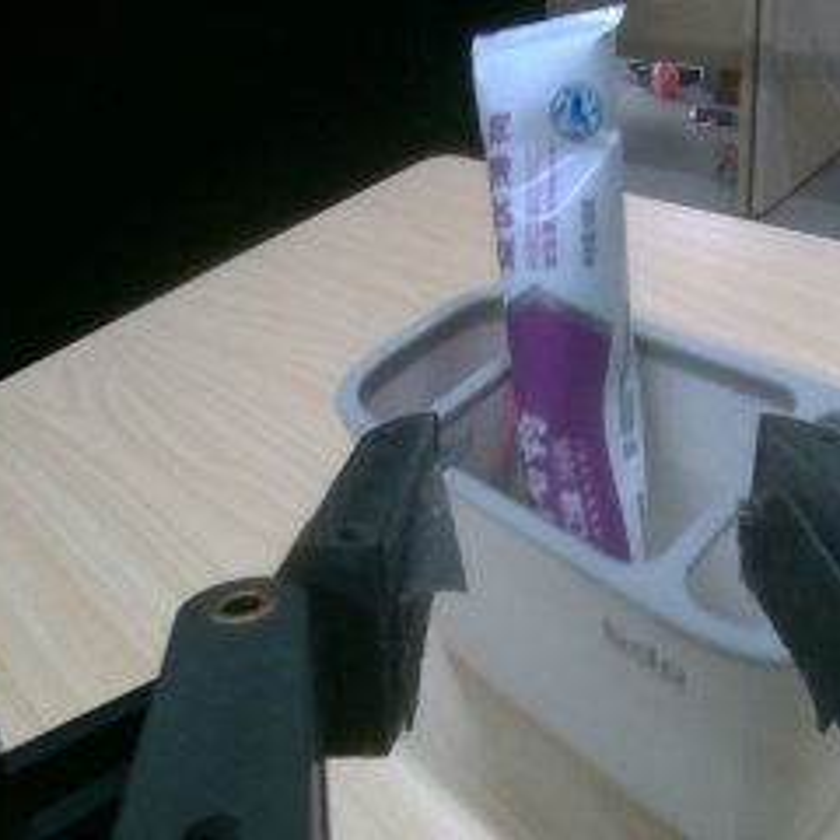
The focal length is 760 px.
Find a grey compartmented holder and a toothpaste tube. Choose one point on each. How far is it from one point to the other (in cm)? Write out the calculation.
Grey compartmented holder: at (635, 652), depth: about 16.0 cm
Toothpaste tube: at (540, 61), depth: about 17.9 cm
Offset across the image: about 13.5 cm
Depth offset = 17.9 - 16.0 = 1.9 cm
Distance = sqrt(offset across the image^2 + depth offset^2) = sqrt(13.5^2 + 1.9^2) = 13.6 cm
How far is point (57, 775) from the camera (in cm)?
6.0
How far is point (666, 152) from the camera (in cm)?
190.9
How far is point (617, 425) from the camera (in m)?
0.214
